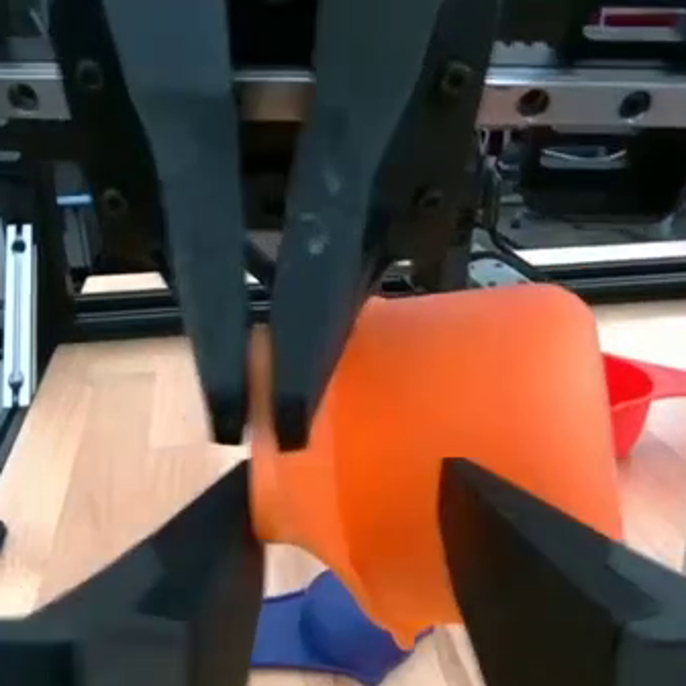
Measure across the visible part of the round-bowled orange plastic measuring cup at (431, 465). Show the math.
True span: about 5.7 cm
Opposite edges: (413, 298), (448, 621)
Span in the image = sqrt((448 - 413)^2 + (621 - 298)^2) = 325 px
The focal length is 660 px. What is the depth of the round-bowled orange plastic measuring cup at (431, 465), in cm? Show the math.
Distance from the camera = focal length * true span / span in the image = 660 * 5.7 / 325 = 11.6 cm
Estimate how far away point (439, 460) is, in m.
0.107
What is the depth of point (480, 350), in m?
0.111
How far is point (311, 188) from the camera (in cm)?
9.4
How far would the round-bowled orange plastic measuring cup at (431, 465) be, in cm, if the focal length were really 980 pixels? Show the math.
Distance from the camera = focal length * true span / span in the image = 980 * 5.7 / 325 = 17.2 cm
